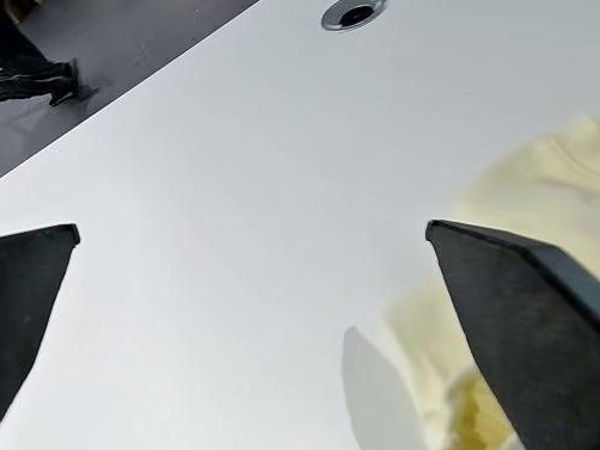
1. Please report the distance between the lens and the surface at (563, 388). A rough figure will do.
roughly 0.06 metres
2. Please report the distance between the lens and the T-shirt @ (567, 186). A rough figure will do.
roughly 0.19 metres
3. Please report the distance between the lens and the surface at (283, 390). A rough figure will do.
roughly 0.18 metres
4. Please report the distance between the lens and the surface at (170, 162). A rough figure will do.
roughly 0.35 metres
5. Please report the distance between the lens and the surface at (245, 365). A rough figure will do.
roughly 0.20 metres
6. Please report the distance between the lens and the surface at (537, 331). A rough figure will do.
roughly 0.06 metres
